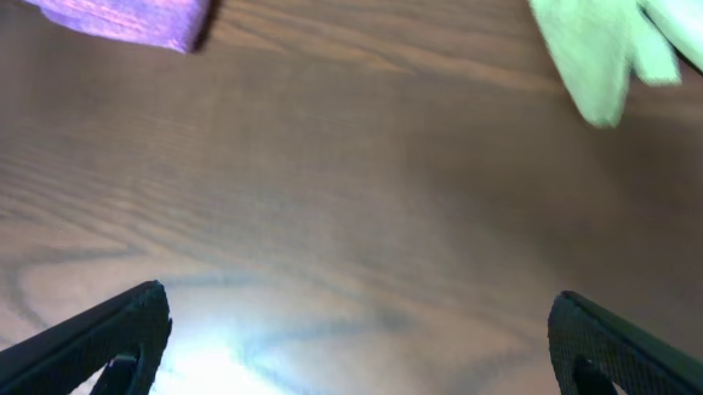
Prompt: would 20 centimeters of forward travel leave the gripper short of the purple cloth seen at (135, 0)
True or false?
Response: true

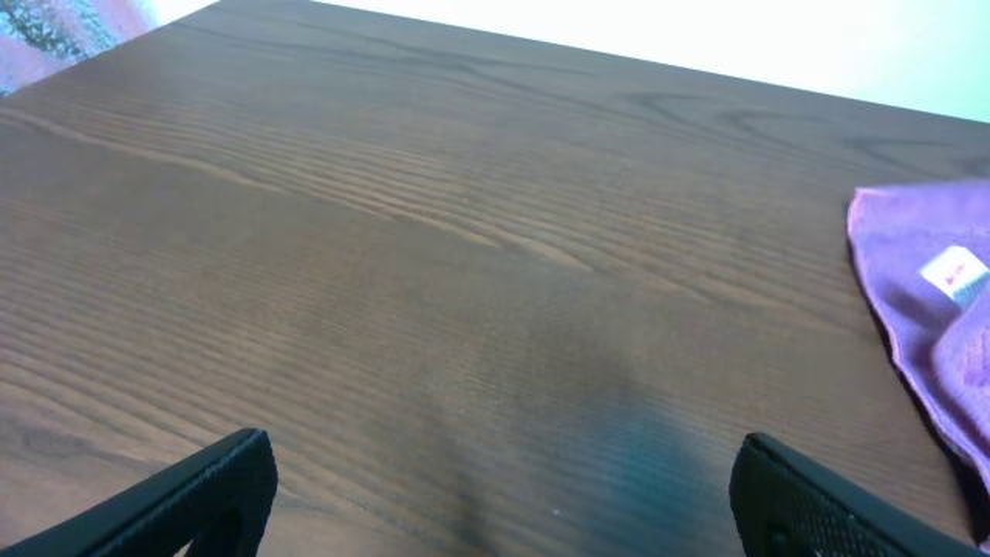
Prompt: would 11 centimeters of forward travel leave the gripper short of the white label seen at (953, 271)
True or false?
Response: true

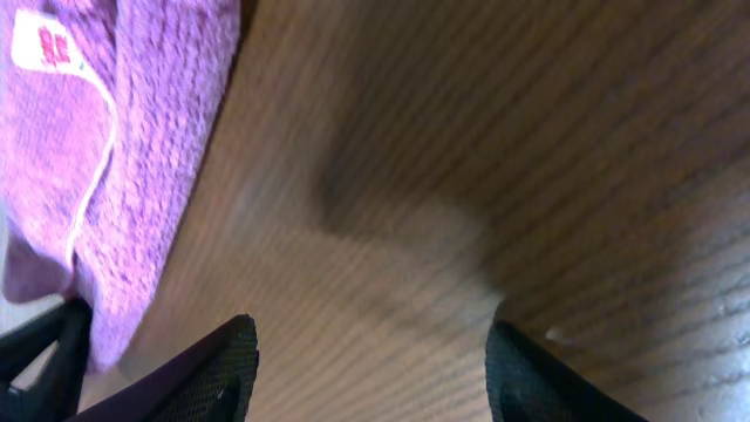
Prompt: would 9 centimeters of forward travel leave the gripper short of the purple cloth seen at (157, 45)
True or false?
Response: false

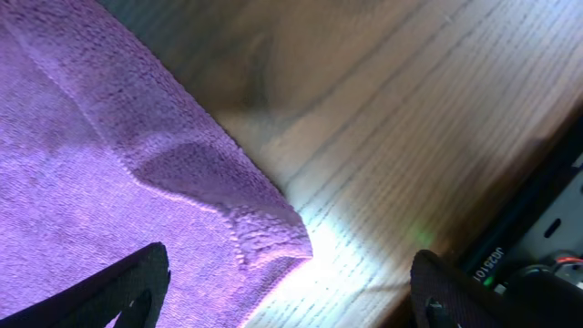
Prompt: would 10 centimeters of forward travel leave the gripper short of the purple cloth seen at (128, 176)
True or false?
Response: false

